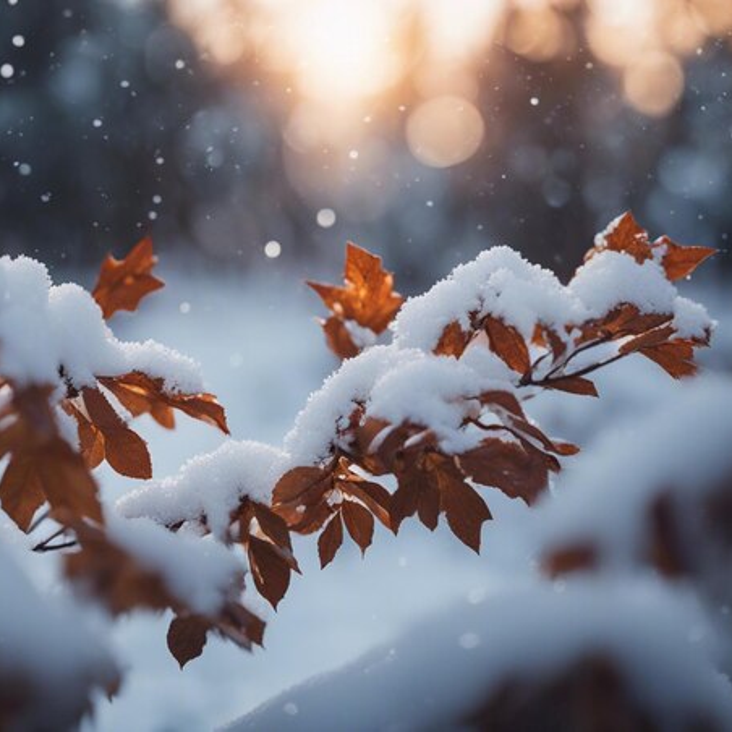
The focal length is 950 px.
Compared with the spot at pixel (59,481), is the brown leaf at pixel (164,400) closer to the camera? no
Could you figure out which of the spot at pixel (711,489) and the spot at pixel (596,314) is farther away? the spot at pixel (596,314)
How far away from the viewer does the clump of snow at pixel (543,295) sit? approx. 20.8 in
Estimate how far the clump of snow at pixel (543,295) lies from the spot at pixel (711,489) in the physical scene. approx. 8.4 in
